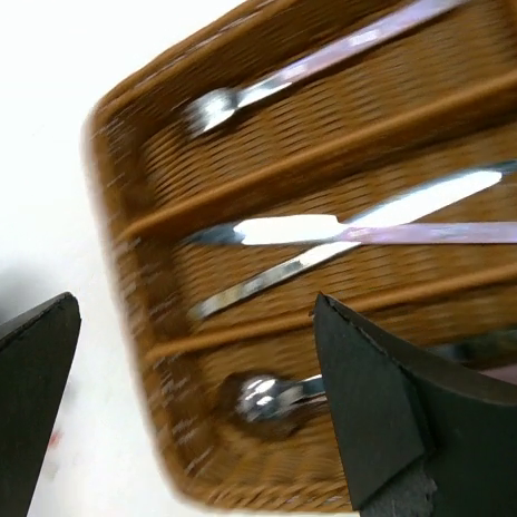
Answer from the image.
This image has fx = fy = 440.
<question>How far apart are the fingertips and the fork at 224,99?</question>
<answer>~0.208 m</answer>
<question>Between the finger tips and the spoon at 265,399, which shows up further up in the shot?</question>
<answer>the finger tips</answer>
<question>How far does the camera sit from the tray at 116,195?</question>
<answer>~0.322 m</answer>
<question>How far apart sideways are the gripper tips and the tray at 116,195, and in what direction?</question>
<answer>0.067 m to the left</answer>
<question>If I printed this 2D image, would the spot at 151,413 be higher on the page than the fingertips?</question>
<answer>no</answer>
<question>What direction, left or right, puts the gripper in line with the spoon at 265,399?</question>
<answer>right</answer>
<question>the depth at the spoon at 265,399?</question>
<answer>~0.306 m</answer>
